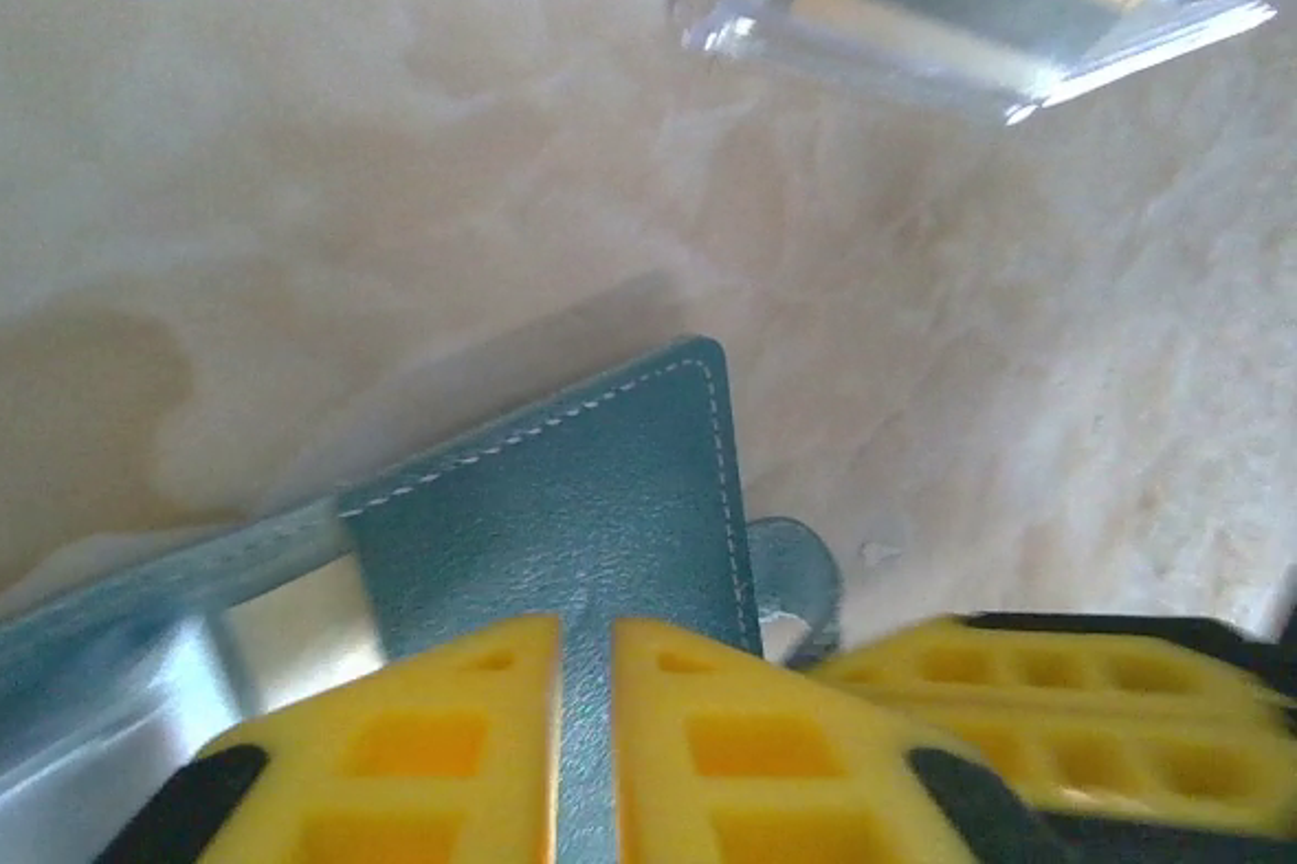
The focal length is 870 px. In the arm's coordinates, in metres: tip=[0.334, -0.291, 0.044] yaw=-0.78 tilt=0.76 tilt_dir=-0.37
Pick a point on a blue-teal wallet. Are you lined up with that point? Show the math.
Blue-teal wallet: pixel (590, 511)
Where the gripper would land, going straight down: (481, 594)
Gap right in the picture ~ 0.017 m
Gap up in the picture ~ 0.007 m
Picture right, in the arm's axes = (cos(yaw), sin(yaw)) = (cos(-0.78), sin(-0.78)) = (0.711, -0.703)
Picture up, in the arm's axes = (-sin(yaw), cos(yaw)) = (0.703, 0.711)
Move = gap right * picture right + gap up * picture up = 0.017 * (0.711, -0.703) + 0.007 * (0.703, 0.711) = (0.017, -0.007) m
New position = tip + move = (0.334, -0.291) + (0.017, -0.007) = (0.351, -0.298) m
Length of the move = sqrt(0.017**2 + (-0.007)**2) = 0.018 m
Lined up (within 0.02 m)? 0.018 < 0.02, so yes
